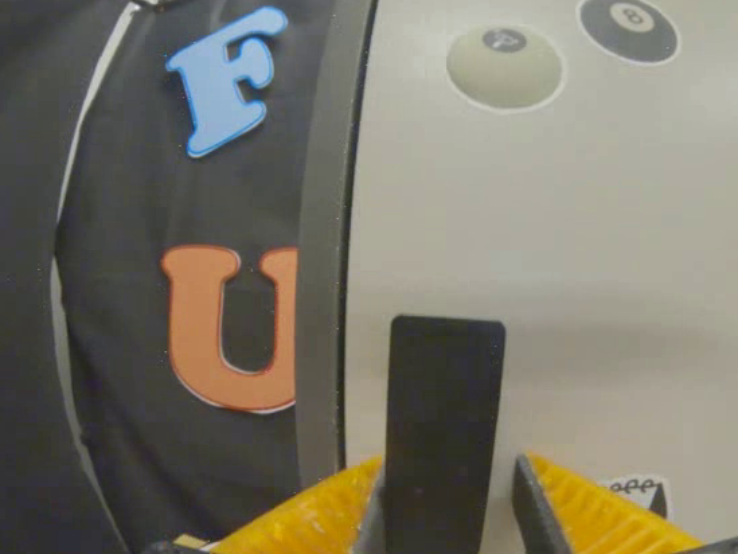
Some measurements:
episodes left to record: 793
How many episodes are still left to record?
There are 793 episodes left to record.
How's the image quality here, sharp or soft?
It's a bit soft and grainy, but the main shapes are still clear.
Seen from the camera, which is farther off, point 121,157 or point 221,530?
Point 121,157
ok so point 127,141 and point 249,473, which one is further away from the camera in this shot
Point 127,141
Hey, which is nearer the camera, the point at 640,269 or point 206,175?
The point at 640,269
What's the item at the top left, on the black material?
It's a blue cutout of the letter F.
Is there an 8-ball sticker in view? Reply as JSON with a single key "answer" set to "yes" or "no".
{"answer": "yes"}
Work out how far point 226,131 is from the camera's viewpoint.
755 millimeters
